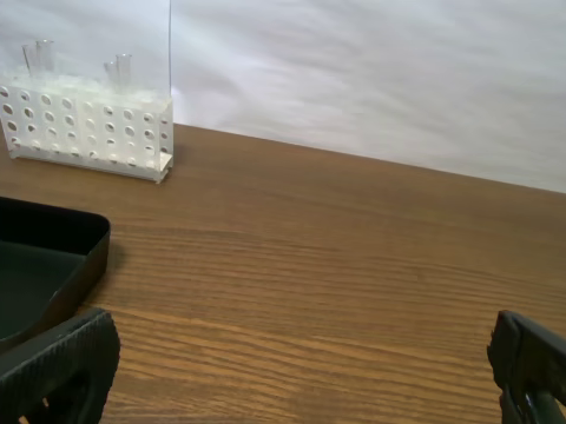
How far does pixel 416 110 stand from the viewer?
581 mm

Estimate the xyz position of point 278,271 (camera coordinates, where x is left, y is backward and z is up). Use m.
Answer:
(0.003, -0.367, -0.056)

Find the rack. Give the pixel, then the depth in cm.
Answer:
(86, 124), 44.0 cm

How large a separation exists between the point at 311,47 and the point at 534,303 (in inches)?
16.90

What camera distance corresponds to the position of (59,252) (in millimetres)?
339

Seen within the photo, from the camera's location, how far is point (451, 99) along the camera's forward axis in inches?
22.37

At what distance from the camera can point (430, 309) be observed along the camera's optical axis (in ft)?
1.16

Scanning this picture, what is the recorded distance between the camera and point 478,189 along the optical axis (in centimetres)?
59.3

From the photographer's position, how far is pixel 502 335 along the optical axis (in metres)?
0.09

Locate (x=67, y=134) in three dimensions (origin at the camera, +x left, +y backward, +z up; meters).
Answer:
(0.243, -0.449, 0.087)

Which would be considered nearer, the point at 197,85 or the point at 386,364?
the point at 386,364

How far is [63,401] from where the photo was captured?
8.6 cm

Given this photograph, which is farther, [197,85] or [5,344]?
[197,85]

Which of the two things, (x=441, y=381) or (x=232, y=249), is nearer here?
(x=441, y=381)

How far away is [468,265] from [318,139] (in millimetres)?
308

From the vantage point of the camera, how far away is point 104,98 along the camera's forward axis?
0.43 m

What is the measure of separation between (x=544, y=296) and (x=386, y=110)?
0.34 meters

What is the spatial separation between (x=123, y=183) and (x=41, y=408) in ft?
1.35
